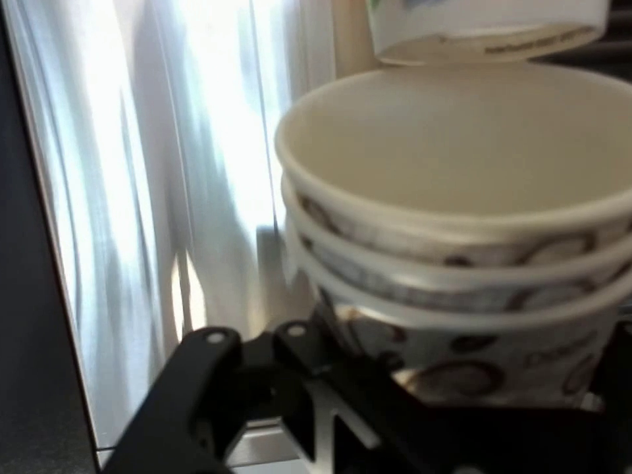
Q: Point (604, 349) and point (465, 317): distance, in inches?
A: 1.8 inches
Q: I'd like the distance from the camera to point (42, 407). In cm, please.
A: 21.5 centimetres
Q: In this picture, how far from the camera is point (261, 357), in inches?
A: 4.6 inches
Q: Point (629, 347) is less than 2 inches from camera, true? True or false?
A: false
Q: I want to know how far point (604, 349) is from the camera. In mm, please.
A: 111 millimetres
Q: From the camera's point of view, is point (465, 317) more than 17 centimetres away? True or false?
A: false
